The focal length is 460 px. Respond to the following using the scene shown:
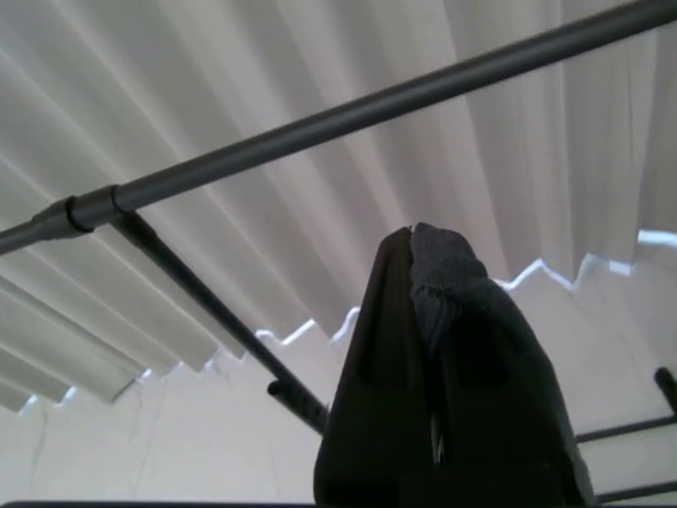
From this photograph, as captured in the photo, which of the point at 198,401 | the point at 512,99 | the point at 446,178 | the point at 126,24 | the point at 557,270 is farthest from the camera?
the point at 198,401

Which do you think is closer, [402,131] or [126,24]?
[126,24]

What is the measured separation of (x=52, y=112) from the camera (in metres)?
1.052

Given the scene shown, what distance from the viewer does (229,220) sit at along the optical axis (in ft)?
4.150

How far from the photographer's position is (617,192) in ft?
3.866

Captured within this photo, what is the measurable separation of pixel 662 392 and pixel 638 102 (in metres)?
0.735

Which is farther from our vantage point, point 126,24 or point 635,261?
point 635,261

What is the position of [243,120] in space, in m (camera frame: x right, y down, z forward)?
(-0.214, -0.304, 1.065)

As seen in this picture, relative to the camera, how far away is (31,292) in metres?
1.451

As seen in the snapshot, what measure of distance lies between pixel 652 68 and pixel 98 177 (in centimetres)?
130.9

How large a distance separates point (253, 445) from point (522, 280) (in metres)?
1.028

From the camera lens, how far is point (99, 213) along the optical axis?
38.0 centimetres

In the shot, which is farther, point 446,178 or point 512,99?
point 446,178

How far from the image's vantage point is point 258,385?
63.37 inches

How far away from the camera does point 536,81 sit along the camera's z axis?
3.188 ft

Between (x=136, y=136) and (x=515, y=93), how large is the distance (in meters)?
0.877

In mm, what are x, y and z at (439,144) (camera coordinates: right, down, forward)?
(252, -270, 1115)

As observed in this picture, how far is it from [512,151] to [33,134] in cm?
113.7

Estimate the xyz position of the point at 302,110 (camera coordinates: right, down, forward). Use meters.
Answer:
(-0.077, -0.321, 1.037)

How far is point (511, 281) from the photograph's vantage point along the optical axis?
4.783ft

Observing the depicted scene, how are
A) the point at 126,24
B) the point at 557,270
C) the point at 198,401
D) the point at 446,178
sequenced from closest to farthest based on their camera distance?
1. the point at 126,24
2. the point at 446,178
3. the point at 557,270
4. the point at 198,401

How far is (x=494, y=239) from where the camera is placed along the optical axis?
4.362ft

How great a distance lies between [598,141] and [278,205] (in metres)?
0.837
